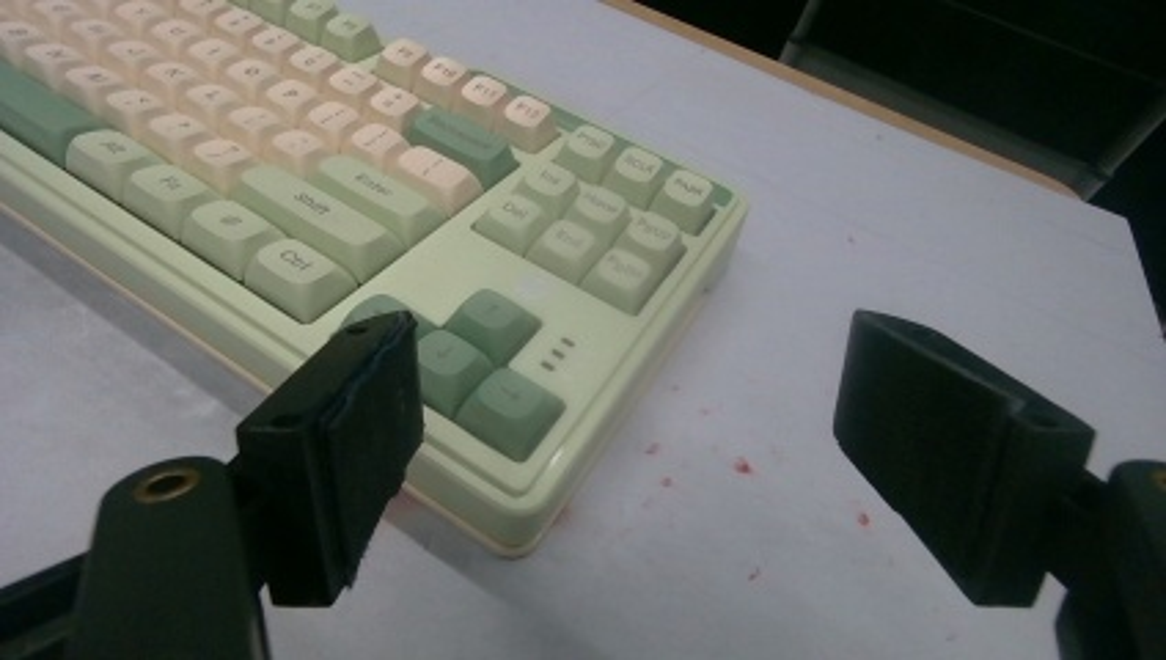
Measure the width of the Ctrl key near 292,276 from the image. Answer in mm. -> I'd put it at 22 millimetres.
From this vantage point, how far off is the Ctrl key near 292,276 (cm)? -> The Ctrl key near 292,276 sits about 14.9 centimetres away.
